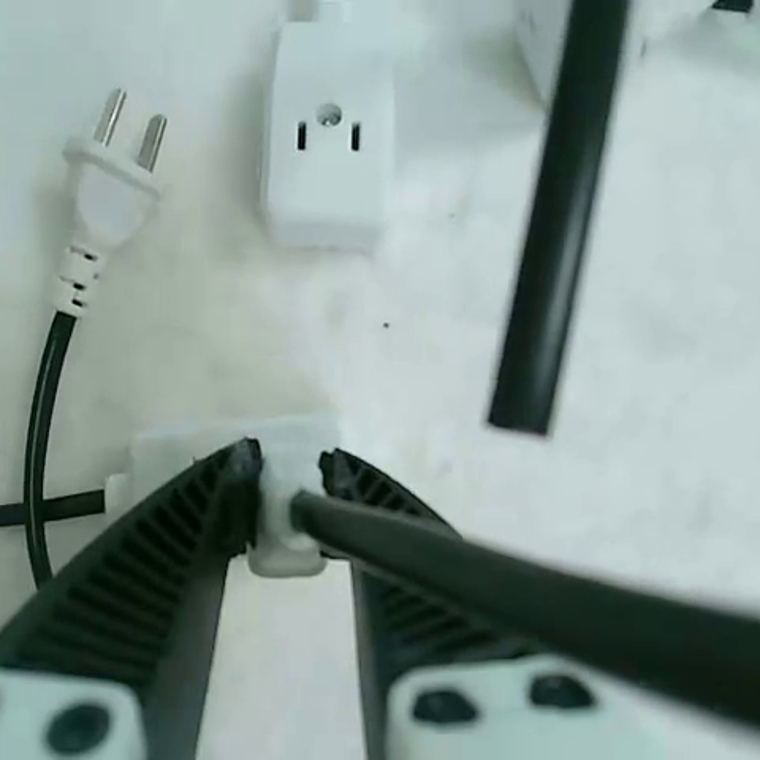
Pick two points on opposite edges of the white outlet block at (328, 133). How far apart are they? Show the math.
Physical span ≈ 2.8 cm
Edge pixels: (268, 127), (393, 141)
Span in the image = √((393 − 268)² + (141 − 127)²) = 126 px
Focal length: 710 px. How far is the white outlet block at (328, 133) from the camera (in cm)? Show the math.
Depth = focal length × physical span / span in the image = 710 × 2.8 / 126 = 15.8 cm
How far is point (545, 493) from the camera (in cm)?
16.5
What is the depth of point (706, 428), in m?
0.167
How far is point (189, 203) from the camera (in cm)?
17.9
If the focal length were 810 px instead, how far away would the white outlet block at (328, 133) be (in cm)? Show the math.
Depth = focal length × physical span / span in the image = 810 × 2.8 / 126 = 18.0 cm
